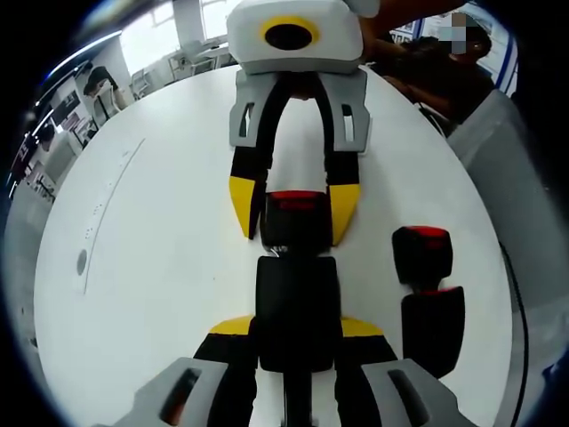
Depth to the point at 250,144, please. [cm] The point at 250,144 sits about 12.2 centimeters away.
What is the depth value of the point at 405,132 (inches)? It's 9.1 inches away.
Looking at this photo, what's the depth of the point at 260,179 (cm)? Approximately 13.2 centimeters.
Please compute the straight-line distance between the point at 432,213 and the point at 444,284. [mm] They're about 76 millimeters apart.
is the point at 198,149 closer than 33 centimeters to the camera Yes.
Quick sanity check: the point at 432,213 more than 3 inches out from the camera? Yes.
